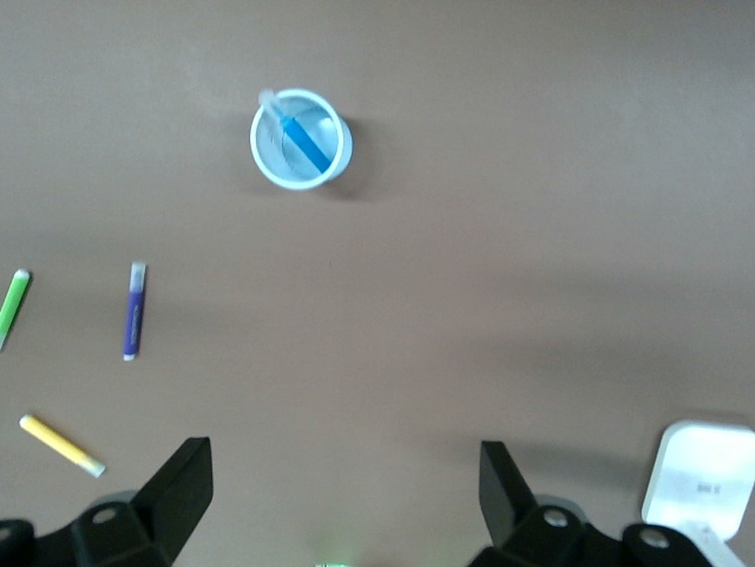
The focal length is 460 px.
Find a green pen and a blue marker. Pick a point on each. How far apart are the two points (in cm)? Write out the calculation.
Green pen: pixel (21, 277), depth ≈ 58.2 cm
Blue marker: pixel (135, 312), depth ≈ 58.6 cm
Difference in the image plane ≈ 15.2 cm
Depth difference = 58.6 - 58.2 = 0.4 cm
Distance = sqrt(difference in the image plane^2 + depth difference^2) = sqrt(15.2^2 + 0.4^2) = 15.2 cm
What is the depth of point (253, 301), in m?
0.58
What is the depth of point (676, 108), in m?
0.49
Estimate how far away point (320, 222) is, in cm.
54.9
